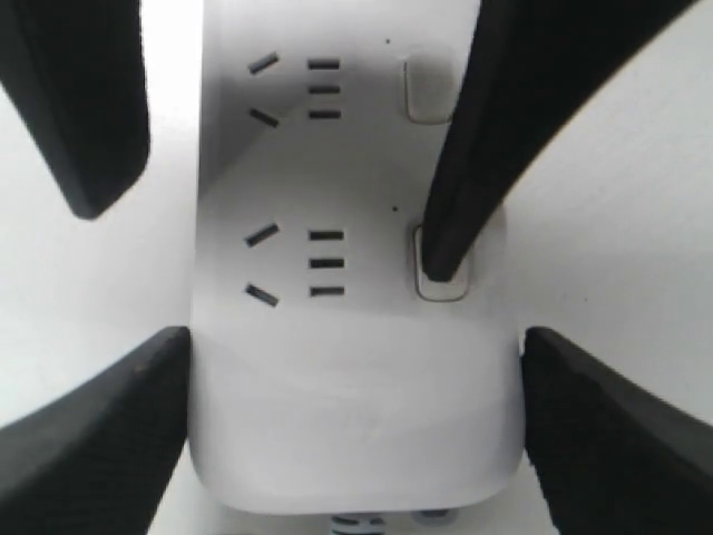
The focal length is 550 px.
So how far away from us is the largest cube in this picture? The camera can't see the largest cube from here.
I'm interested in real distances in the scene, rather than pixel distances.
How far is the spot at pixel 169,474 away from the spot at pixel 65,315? I'd say 5.8 cm.
